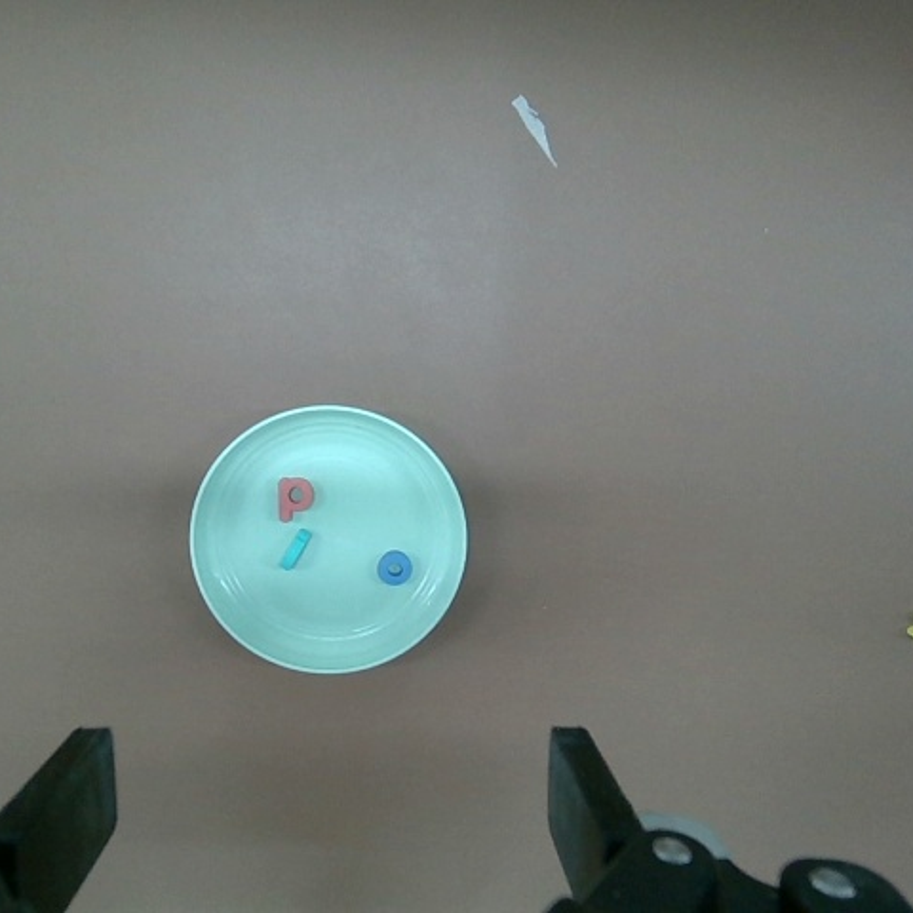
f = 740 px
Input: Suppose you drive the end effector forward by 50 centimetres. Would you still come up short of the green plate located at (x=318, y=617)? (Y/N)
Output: N.
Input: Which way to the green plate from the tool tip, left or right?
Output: Left.
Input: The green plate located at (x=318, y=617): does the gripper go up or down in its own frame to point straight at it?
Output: Down.
